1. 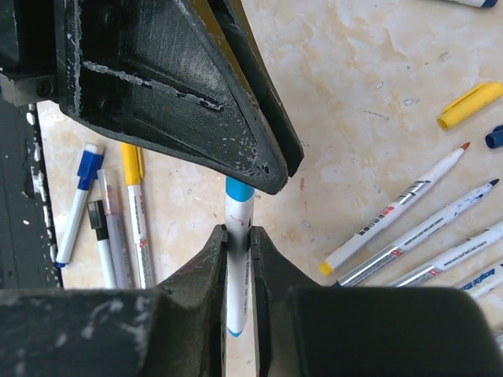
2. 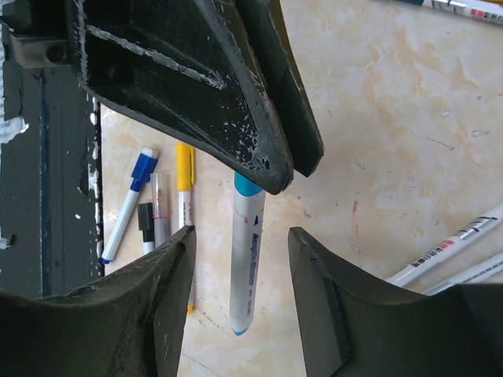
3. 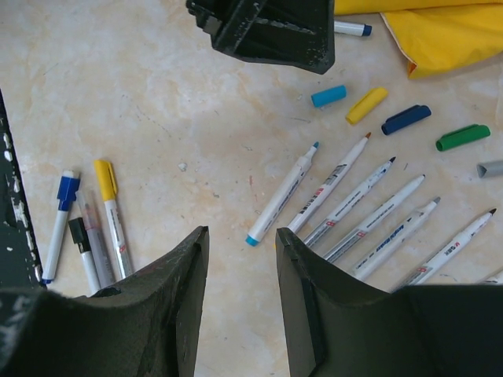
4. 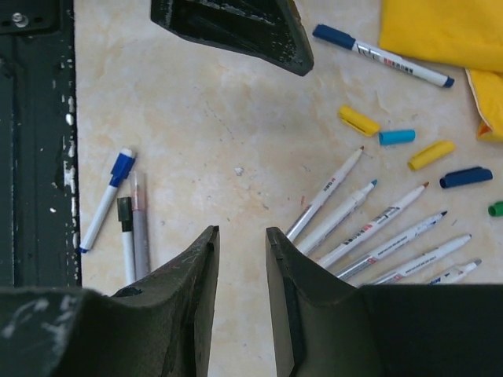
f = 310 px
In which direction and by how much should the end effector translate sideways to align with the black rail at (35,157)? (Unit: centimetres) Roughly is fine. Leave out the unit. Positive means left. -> 22
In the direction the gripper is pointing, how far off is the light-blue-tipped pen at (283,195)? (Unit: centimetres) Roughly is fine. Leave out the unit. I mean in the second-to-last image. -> 10
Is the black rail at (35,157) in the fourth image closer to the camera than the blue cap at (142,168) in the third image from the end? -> No.
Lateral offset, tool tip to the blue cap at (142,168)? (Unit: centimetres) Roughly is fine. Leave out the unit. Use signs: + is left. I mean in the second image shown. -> 9
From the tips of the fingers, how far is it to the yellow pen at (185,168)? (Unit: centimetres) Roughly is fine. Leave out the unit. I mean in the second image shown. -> 13
